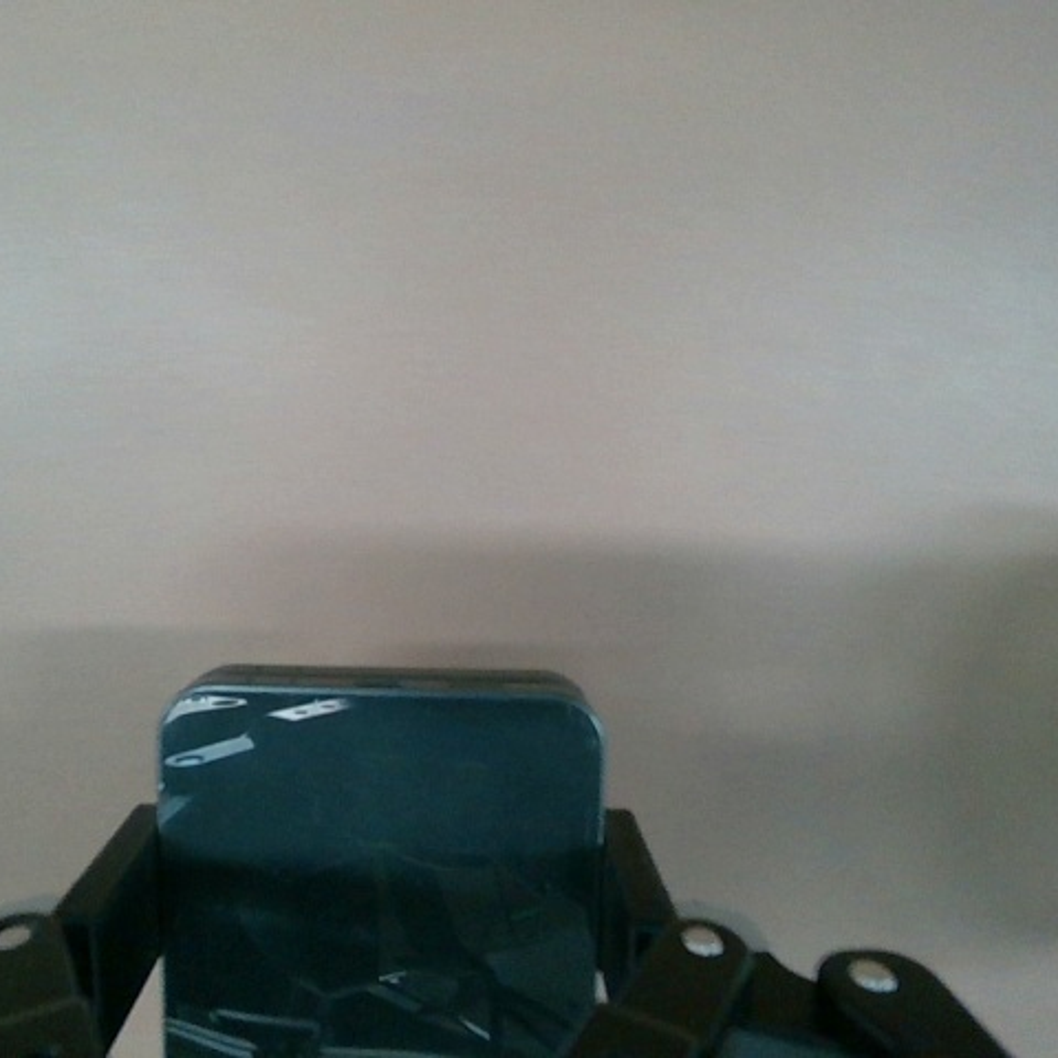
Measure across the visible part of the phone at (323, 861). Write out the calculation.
True span ≈ 7.0 cm
Edges: (164, 861), (600, 861)
Span in pixels = 600 - 164 = 436 px
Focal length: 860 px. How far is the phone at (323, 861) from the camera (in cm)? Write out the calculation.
Distance from the camera = focal length × true span / span in pixels = 860 × 7.0 / 436 = 13.8 cm
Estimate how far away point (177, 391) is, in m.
0.228
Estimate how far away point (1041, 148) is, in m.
0.240
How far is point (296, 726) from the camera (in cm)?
13.4
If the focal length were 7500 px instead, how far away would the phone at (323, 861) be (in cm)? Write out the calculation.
Distance from the camera = focal length × true span / span in pixels = 7500 × 7.0 / 436 = 120.4 cm
